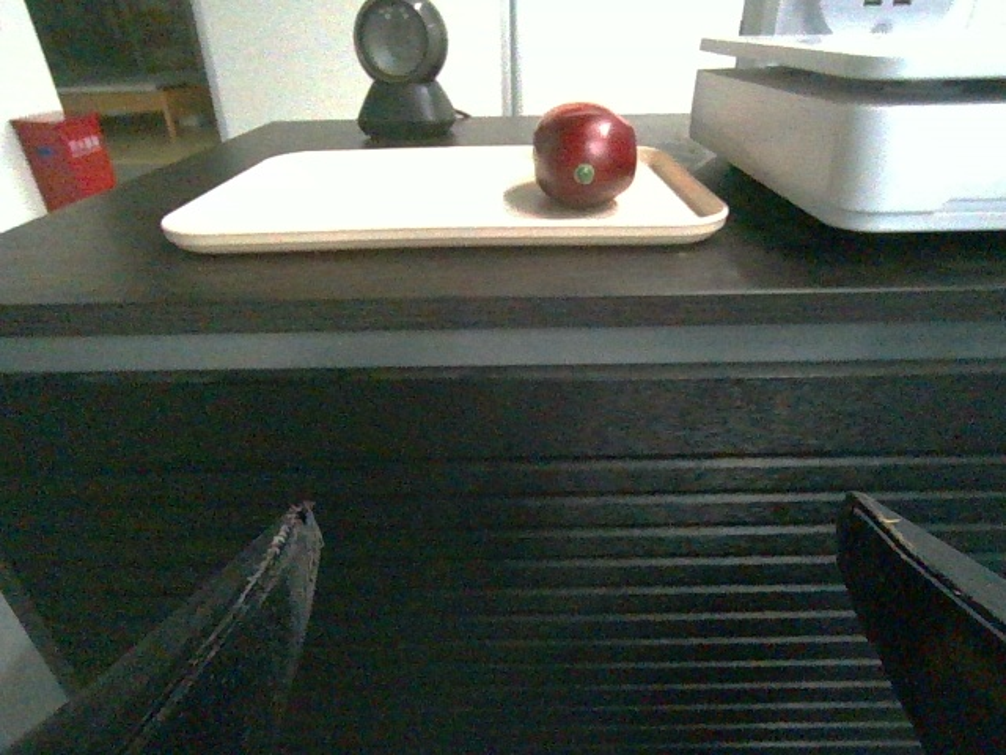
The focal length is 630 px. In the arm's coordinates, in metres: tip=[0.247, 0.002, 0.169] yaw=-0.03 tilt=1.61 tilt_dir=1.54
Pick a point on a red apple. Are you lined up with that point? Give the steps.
Red apple: at (583, 154)
Where the gripper would land if lowered vertically: (565, 693)
Offset right in the picture ≈ 0.029 m
Offset up in the picture ≈ 0.291 m
Picture right, in the arm's axes = (cos(yaw), sin(yaw)) = (cos(-0.03), sin(-0.03)) = (1.000, -0.030)
Picture up, in the arm's axes = (-sin(yaw), cos(yaw)) = (0.030, 1.000)
Move = offset right × picture right + offset up × picture up = 0.029 × (1.000, -0.030) + 0.291 × (0.030, 1.000) = (0.038, 0.290) m
Goal = tip + move = (0.247, 0.002) + (0.038, 0.290) = (0.285, 0.292) m
Length of the move = √(0.038² + 0.290²) = 0.292 m
Lined up (within 0.02 m)? 0.292 ≥ 0.02, so no
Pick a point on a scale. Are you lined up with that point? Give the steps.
Scale: at (857, 140)
Where the gripper would land if lowered vertically: (565, 693)
Offset right in the picture ≈ 0.142 m
Offset up in the picture ≈ 0.216 m
Picture right, in the arm's axes = (cos(yaw), sin(yaw)) = (cos(-0.03), sin(-0.03)) = (1.000, -0.030)
Picture up, in the arm's axes = (-sin(yaw), cos(yaw)) = (0.030, 1.000)
Move = offset right × picture right + offset up × picture up = 0.142 × (1.000, -0.030) + 0.216 × (0.030, 1.000) = (0.148, 0.212) m
Goal = tip + move = (0.247, 0.002) + (0.148, 0.212) = (0.395, 0.214) m
Length of the move = √(0.148² + 0.212²) = 0.259 m
Lined up (within 0.02 m)? 0.259 ≥ 0.02, so no
